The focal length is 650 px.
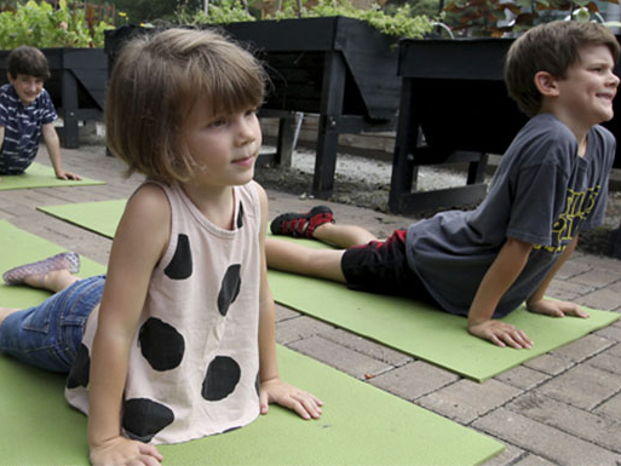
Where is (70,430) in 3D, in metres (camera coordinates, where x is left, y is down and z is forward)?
(0.56, 0.46, 1.52)

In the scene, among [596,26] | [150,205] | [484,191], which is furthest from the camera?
[484,191]

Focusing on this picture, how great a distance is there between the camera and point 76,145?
750 cm

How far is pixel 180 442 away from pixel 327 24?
3796 millimetres

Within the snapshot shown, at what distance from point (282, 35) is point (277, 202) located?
1337 mm

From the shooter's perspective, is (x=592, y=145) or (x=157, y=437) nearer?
(x=157, y=437)

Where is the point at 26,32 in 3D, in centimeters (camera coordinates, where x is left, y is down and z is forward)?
(376, -266, 865)

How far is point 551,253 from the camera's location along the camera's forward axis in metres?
2.33

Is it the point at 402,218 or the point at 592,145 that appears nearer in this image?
the point at 592,145

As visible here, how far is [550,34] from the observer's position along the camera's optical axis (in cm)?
216

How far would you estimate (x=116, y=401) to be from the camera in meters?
1.34

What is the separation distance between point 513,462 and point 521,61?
1355mm

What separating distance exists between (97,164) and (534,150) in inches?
199

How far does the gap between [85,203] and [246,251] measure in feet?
9.96

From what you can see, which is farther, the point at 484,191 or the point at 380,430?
the point at 484,191

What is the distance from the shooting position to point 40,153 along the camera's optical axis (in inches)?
271

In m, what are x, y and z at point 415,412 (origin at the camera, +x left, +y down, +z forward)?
(-0.28, 0.47, 1.72)

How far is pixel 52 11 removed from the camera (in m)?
8.50

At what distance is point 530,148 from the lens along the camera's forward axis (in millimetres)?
2144

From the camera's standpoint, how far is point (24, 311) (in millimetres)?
1857

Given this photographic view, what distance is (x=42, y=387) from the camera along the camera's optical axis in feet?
5.68

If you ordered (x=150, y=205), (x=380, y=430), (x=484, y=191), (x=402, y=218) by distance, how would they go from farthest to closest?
(x=484, y=191), (x=402, y=218), (x=380, y=430), (x=150, y=205)

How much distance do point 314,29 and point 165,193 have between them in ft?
12.3
